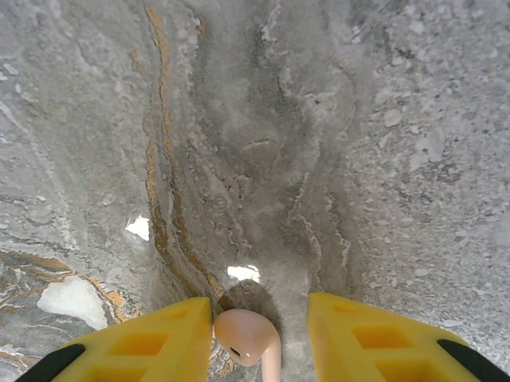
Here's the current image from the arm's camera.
1. I'd like the distance from the camera to the earbud.
About 8.6 cm.
2. To get the tool pointing straight at the earbud, which way do I go and by how much?
0.4 cm left; 0.0 cm down.
